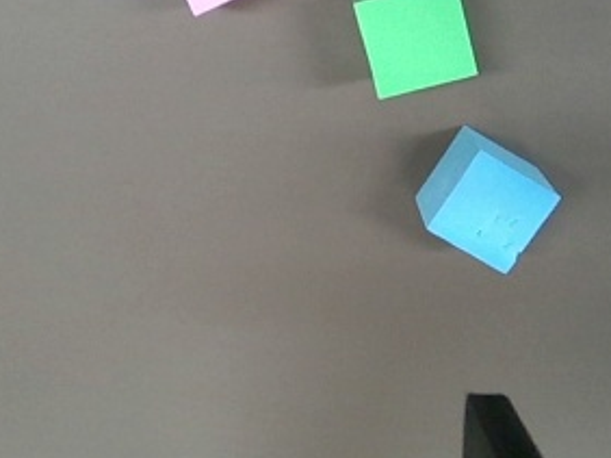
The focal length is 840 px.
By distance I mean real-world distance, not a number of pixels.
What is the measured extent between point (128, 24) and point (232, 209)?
147 mm

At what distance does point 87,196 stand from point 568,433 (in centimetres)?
39.6

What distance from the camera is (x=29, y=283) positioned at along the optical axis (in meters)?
0.62

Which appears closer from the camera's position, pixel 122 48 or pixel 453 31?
pixel 453 31

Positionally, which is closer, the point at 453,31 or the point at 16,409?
the point at 453,31

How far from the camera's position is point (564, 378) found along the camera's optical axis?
0.64m

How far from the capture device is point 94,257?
2.001ft

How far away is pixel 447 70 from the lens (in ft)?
1.62

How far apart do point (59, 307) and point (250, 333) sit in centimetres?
14.2

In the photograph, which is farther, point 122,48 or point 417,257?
point 417,257

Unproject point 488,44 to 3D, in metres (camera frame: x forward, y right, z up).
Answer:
(0.547, 0.120, 0.121)

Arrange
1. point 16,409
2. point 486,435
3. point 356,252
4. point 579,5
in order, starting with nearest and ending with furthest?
1. point 486,435
2. point 579,5
3. point 356,252
4. point 16,409

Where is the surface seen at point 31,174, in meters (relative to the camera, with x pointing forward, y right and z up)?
(0.587, -0.194, 0.039)

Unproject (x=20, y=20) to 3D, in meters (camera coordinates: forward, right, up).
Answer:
(0.545, -0.192, 0.140)

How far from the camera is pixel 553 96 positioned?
0.56 meters

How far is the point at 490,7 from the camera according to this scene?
21.17 inches

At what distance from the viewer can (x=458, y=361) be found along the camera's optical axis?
0.64m

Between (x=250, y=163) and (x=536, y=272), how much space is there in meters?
0.22

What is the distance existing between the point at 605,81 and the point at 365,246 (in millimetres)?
197

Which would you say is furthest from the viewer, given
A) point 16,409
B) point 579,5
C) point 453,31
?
point 16,409

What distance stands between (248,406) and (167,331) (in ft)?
0.28

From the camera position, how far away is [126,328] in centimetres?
63.2

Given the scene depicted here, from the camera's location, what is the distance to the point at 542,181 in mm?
535
